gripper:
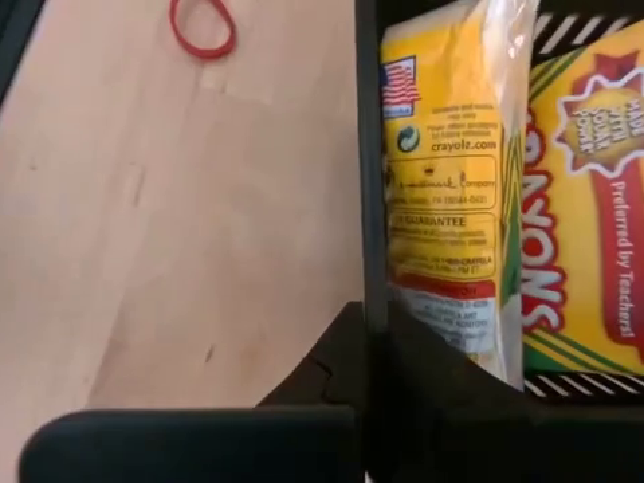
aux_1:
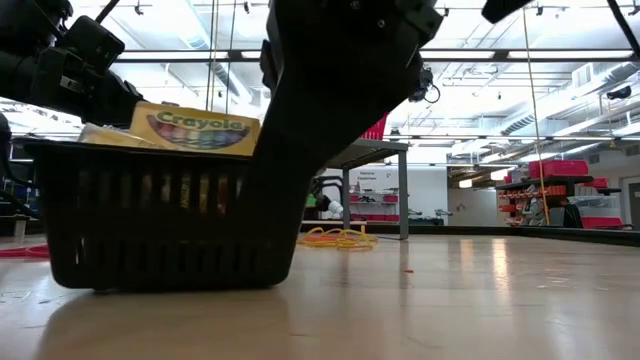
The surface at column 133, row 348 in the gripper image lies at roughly 13.5 cm from the camera.
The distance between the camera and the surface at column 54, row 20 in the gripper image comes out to 14.5 cm.
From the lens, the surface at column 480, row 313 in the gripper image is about 10.1 cm away.
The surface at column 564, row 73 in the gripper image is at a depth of 13.8 cm.
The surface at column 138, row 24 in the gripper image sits 14.6 cm from the camera.
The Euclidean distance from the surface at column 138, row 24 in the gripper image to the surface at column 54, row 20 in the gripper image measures 2.7 cm.
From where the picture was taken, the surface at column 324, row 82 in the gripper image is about 14.7 cm away.
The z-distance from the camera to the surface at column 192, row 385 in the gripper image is 13.4 cm.
